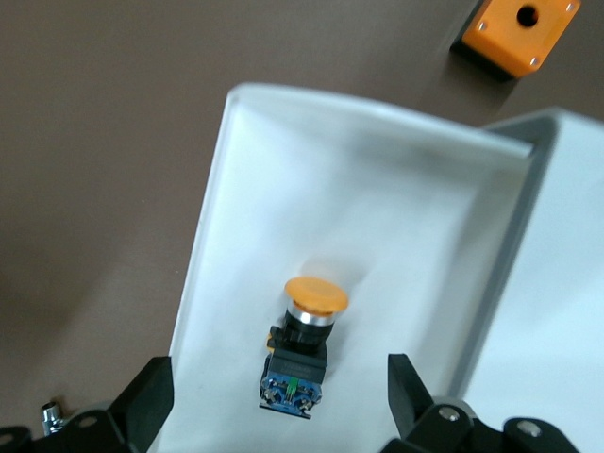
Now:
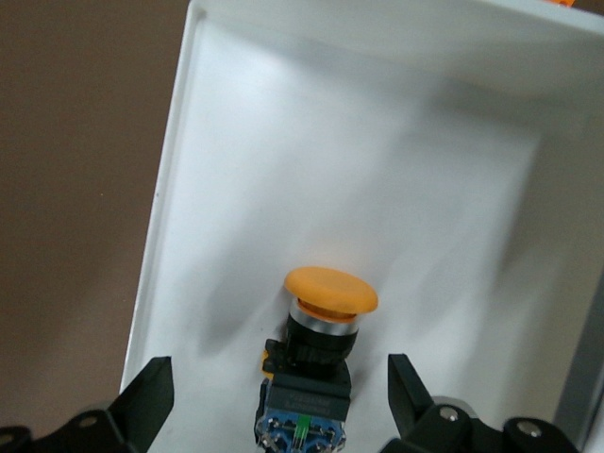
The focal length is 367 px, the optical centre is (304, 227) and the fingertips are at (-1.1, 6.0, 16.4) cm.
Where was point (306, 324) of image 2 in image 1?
[297, 316]
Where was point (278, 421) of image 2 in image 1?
[276, 381]
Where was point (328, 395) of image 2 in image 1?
[311, 366]
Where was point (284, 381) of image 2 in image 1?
[281, 354]
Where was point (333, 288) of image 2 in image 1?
[318, 293]
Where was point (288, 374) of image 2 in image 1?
[284, 349]
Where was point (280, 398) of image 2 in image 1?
[278, 366]
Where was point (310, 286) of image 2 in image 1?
[302, 291]
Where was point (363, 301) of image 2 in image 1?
[338, 303]
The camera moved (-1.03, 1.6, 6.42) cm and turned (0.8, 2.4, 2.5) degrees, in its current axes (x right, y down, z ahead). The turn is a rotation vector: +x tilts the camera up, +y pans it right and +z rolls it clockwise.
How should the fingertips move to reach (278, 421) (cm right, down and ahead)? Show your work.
In image 1: (276, 381)
Lens distortion: small
With the camera's turn undone = (276, 381) rotated by (-0.8, -2.4, -2.5) degrees = (267, 389)
Disparity in y = 389 - 421 = -32 px
Pixels from centre = 389 - 227 = 162 px
Depth = (focal length * move down - pixels from centre * move ahead) / disparity = (367 * 1.6 - 162 * 6.42) / (-32) = (587.2 - 1040.04) / (-32) = -452.84 / (-32) = 14.2 cm
Right of the camera = (x - centre x) * depth / focal length = (278 - 304) * 14.2 / 367 = -1.0 cm
Down from the camera = (y - centre y) * depth / focal length = (421 - 227) * 14.2 / 367 = 7.5 cm
From the fingertips = (right, down, depth) - fingertips = (-1.0, 7.5, 14.2) - (-1.1, 6.0, 16.4) = (0.1, 1.5, -2.2) cm
Between the fingers? maybe
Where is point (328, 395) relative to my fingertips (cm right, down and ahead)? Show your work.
In image 1: (311, 366)
Lens distortion: small
With the camera's turn undone = (311, 366) rotated by (-0.8, -2.4, -2.5) degrees = (302, 372)
Disparity in x = 302 - 328 = -26 px
Pixels from centre = 302 - 304 = -2 px
Depth = (focal length * move right - pixels from centre * move ahead) / disparity = (367 * (-1.03) - (-2) * 6.42) / (-26) = (-378.01 - (-12.84)) / (-26) = -365.17 / (-26) = 14.0 cm
Right of the camera = (x - centre x) * depth / focal length = (328 - 304) * 14.0 / 367 = 0.9 cm
Down from the camera = (y - centre y) * depth / focal length = (395 - 227) * 14.0 / 367 = 6.4 cm
From the fingertips = (right, down, depth) - fingertips = (0.9, 6.4, 14.0) - (-1.1, 6.0, 16.4) = (2.0, 0.4, -2.4) cm
Between the fingers? yes
